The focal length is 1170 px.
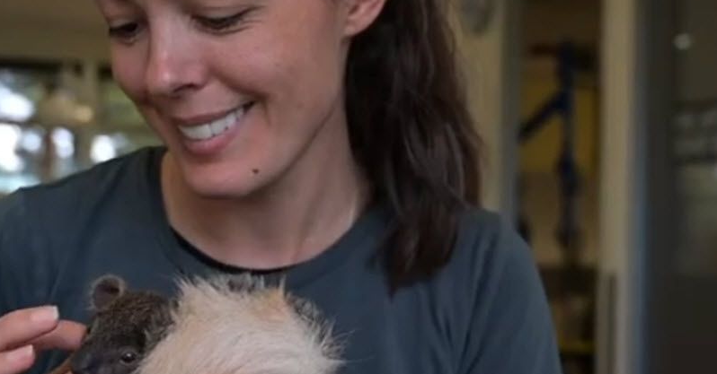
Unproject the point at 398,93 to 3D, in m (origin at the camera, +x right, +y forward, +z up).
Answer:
(0.04, 1.07, 0.09)

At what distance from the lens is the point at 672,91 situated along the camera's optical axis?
15.0 feet

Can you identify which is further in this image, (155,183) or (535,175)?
(535,175)

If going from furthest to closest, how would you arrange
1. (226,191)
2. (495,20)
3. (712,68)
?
(495,20), (712,68), (226,191)

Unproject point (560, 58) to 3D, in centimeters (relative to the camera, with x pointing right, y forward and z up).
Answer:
(114, 665, 73)

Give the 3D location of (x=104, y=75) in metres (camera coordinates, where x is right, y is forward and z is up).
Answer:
(-2.14, 9.85, 0.94)

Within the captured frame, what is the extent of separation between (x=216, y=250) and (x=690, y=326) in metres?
3.73

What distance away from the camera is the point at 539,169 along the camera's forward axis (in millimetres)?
8889

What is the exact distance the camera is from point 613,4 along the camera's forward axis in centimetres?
483

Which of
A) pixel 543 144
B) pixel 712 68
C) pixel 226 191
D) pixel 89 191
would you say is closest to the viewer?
pixel 226 191

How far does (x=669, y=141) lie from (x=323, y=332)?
4094mm

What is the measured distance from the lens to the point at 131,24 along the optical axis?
81cm

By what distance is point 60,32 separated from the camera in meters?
9.56

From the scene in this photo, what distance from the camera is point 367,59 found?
3.56ft

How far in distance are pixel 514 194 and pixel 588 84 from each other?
2627 millimetres

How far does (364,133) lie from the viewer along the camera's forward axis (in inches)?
42.6

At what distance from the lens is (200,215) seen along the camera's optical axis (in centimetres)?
95

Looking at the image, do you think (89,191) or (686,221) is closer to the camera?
(89,191)

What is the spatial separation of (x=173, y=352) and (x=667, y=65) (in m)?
4.23

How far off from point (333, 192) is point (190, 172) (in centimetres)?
21

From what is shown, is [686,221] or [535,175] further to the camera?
[535,175]

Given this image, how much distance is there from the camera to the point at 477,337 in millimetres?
977

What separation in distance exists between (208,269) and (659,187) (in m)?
3.94
